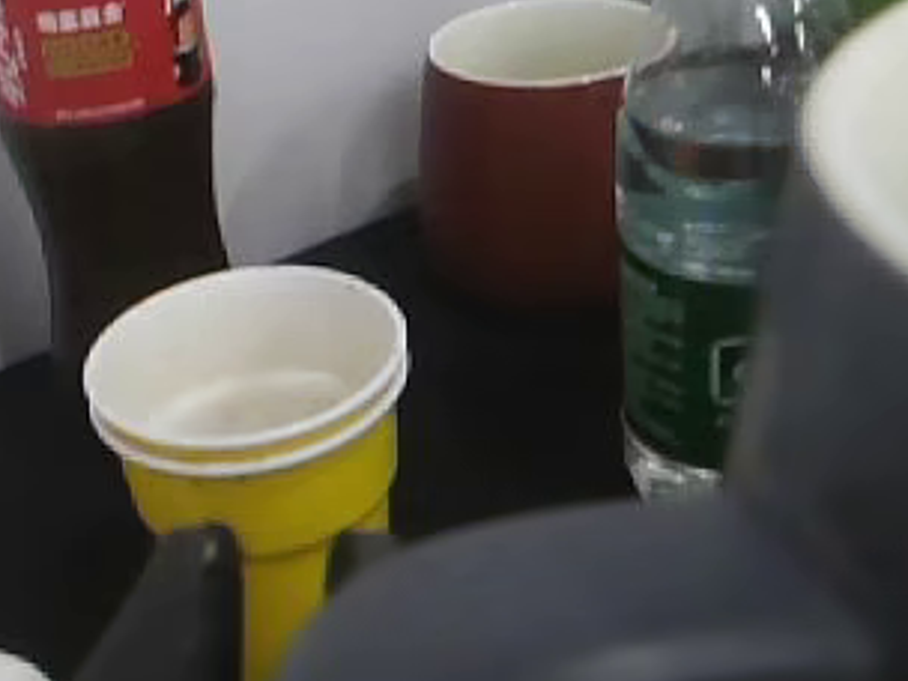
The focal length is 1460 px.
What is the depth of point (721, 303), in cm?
32.8
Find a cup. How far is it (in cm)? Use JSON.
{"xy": [240, 392], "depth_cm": 34.4}
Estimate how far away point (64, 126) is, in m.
0.37
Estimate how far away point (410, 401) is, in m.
0.42
